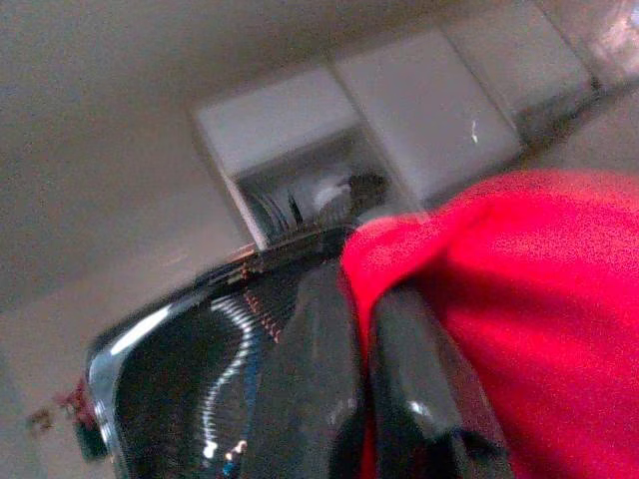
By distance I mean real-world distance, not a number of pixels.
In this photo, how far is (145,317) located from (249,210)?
0.38 meters

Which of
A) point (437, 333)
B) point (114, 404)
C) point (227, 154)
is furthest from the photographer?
point (227, 154)

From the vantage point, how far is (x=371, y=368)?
0.07 meters

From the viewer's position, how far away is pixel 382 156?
890mm

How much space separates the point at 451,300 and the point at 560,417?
0.03m

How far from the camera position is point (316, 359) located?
61mm

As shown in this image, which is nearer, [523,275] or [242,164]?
[523,275]

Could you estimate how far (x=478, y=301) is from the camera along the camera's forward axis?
0.275 feet

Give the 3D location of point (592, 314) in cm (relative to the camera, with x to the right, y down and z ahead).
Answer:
(4.8, 1.4, 7.2)

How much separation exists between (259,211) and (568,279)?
34.90 inches

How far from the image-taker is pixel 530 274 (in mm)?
75

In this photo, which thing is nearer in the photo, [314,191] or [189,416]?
[189,416]

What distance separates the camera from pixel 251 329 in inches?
23.52

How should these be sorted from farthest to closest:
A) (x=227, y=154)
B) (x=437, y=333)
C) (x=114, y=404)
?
(x=227, y=154)
(x=114, y=404)
(x=437, y=333)

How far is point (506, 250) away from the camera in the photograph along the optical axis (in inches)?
3.04

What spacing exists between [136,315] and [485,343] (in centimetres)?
55.9

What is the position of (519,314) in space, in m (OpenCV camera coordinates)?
(0.039, 0.015, 0.080)

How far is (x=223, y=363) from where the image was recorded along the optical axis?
586 millimetres

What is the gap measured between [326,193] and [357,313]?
0.90 m

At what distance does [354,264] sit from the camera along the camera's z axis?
7.7 cm

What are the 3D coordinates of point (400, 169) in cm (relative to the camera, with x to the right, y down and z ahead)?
(16.8, -15.0, 88.1)

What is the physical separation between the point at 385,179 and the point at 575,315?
86.3cm
